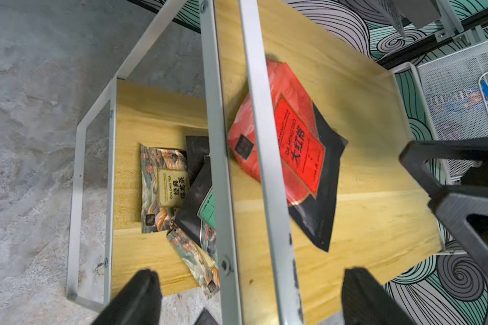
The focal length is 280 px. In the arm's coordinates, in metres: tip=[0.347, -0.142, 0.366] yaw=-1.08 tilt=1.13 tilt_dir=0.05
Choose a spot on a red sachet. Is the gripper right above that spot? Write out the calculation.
Red sachet: at (294, 153)
Going straight down, the gripper lands at: (46, 281)
Gap right in the image ≈ 0.049 m
Gap up in the image ≈ 0.061 m
Image right, in the arm's axes = (cos(yaw), sin(yaw)) = (cos(-1.08), sin(-1.08)) = (0.471, -0.882)
Image up, in the arm's axes = (-sin(yaw), cos(yaw)) = (0.882, 0.471)
Move = gap right × image right + gap up × image up = 0.049 × (0.471, -0.882) + 0.061 × (0.882, 0.471) = (0.077, -0.014) m
Goal = tip + move = (0.347, -0.142) + (0.077, -0.014) = (0.424, -0.156) m
Distance to move = √(0.077² + (-0.014)²) = 0.078 m
Lined up (within 0.02 m)? 0.078 ≥ 0.02, so no
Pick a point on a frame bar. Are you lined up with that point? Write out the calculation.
Frame bar: at (261, 147)
Going straight down, the gripper lands at: (46, 281)
Gap right in the image ≈ 0.004 m
Gap up in the image ≈ 0.046 m
Image right, in the arm's axes = (cos(yaw), sin(yaw)) = (cos(-1.08), sin(-1.08)) = (0.471, -0.882)
Image up, in the arm's axes = (-sin(yaw), cos(yaw)) = (0.882, 0.471)
Move = gap right × image right + gap up × image up = 0.004 × (0.471, -0.882) + 0.046 × (0.882, 0.471) = (0.042, 0.018) m
Goal = tip + move = (0.347, -0.142) + (0.042, 0.018) = (0.389, -0.124) m
Distance to move = √(0.042² + 0.018²) = 0.046 m
Lined up (within 0.02 m)? 0.046 ≥ 0.02, so no
